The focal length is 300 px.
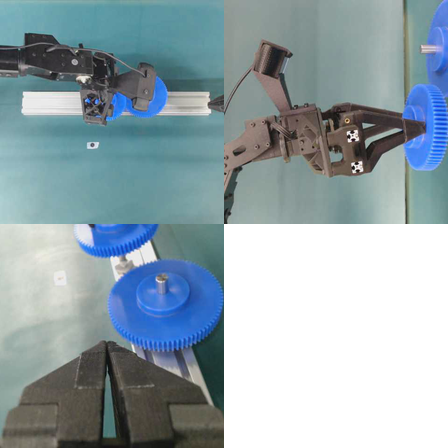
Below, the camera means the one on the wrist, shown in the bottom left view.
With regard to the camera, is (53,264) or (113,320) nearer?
(113,320)

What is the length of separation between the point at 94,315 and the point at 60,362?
8.7cm

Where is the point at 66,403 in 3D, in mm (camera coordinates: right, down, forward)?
(-12, 18, 81)

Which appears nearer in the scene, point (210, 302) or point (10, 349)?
point (210, 302)

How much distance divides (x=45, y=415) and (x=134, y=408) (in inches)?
1.00

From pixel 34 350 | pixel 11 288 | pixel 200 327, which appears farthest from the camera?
pixel 11 288

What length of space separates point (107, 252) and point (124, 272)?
116mm

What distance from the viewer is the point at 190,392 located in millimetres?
90

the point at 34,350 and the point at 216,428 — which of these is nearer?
the point at 216,428

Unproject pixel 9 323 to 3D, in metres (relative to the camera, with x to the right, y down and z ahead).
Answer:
(-0.160, -0.019, 0.465)

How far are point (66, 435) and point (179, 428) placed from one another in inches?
1.11

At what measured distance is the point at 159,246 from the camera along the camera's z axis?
499 millimetres

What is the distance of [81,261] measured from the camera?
1.703 feet

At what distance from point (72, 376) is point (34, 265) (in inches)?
18.71

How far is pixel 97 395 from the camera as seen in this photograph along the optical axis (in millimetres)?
92

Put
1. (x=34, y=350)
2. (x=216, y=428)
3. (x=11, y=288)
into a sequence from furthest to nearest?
(x=11, y=288)
(x=34, y=350)
(x=216, y=428)

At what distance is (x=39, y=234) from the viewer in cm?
59.6

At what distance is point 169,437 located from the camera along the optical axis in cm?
7.6

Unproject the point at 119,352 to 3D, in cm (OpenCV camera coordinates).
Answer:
(0.3, 0.7, 13.6)

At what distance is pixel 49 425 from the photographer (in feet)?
0.249

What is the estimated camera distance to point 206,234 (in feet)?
1.622

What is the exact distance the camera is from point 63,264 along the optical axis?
1.719 feet
